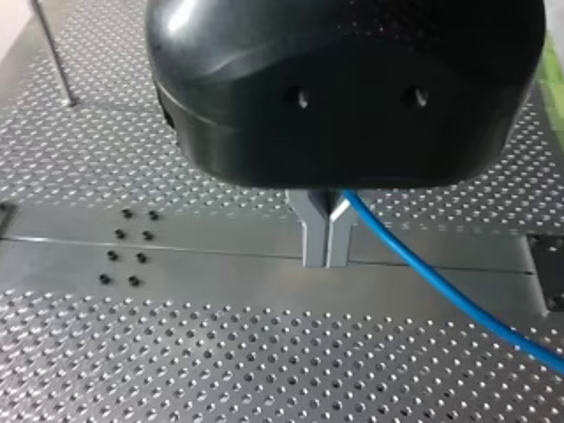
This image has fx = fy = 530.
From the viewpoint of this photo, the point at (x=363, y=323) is 52.1 cm away.
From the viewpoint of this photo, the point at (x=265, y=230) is 59.8 cm away.
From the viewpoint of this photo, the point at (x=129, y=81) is 77.5 cm away.
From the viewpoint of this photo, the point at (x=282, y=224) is 60.3 cm away.
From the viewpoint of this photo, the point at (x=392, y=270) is 56.4 cm away.
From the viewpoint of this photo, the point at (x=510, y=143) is 70.2 cm away.
